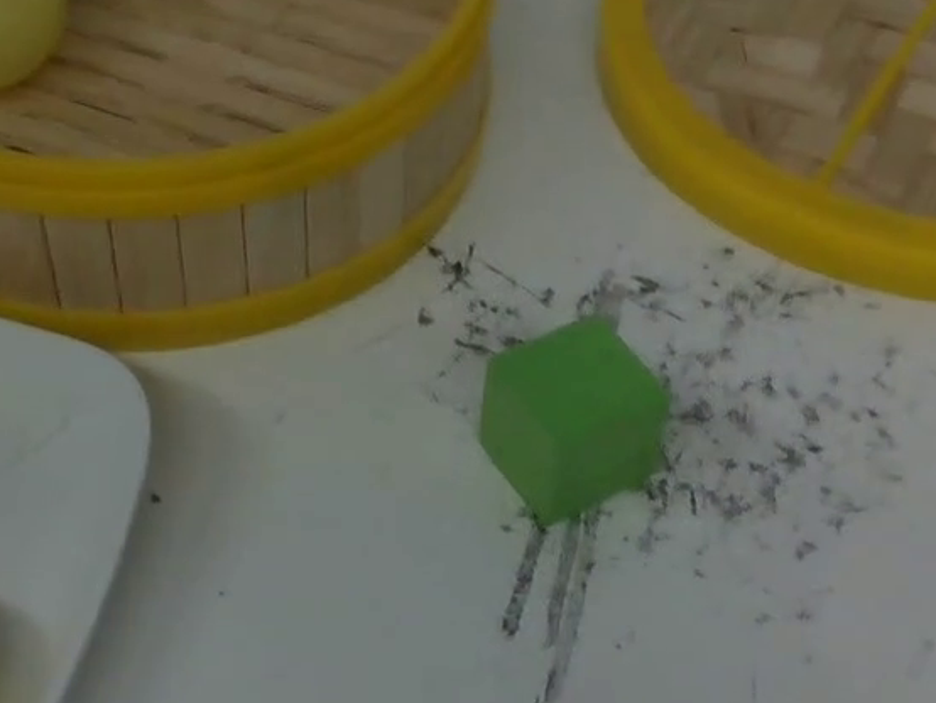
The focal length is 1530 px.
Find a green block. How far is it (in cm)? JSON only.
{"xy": [576, 403], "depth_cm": 38.5}
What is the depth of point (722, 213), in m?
0.473
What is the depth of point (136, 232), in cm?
40.6
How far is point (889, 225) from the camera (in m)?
0.451
